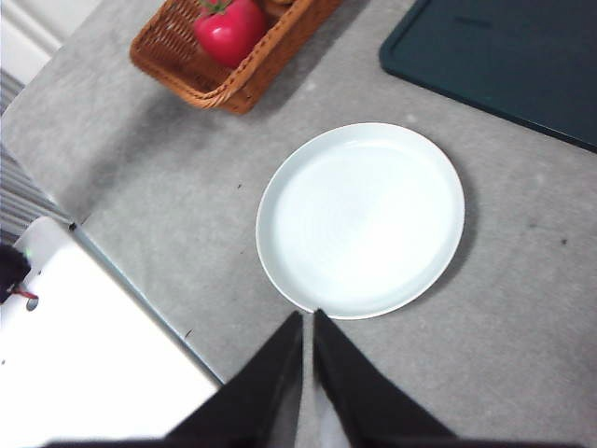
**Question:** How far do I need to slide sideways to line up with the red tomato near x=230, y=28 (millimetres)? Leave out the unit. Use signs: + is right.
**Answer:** -81

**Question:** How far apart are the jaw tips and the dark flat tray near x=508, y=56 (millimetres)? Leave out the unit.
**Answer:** 369

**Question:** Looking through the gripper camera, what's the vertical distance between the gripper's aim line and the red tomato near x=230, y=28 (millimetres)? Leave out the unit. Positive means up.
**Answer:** +103

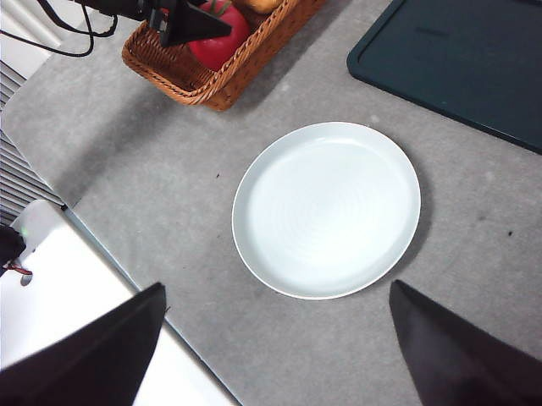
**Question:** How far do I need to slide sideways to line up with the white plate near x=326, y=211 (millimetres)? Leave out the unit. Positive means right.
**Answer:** +48

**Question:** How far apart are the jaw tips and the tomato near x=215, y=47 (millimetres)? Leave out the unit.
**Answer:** 414

